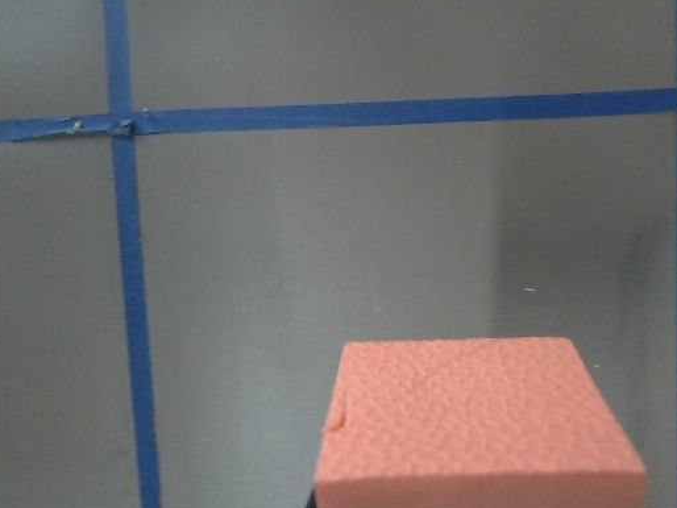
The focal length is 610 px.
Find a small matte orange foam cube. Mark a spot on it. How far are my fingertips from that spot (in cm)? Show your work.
Where the fingertips would meet: at (460, 483), depth ≈ 16.0 cm
Small matte orange foam cube: at (478, 458), depth ≈ 11.1 cm
Forward = object depth - fingertip depth = 11.1 - 16.0 = -4.9 cm
Right of the fingertips ≈ 0.0 cm
Down from the fingertips ≈ -2.2 cm
Straight-line distance = sqrt(forward^2 + right^2 + down^2) = sqrt((-4.9)^2 + 0.0^2 + (-2.2)^2) = 5.4 cm
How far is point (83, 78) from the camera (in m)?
0.262
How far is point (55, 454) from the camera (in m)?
0.280
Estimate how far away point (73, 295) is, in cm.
27.2
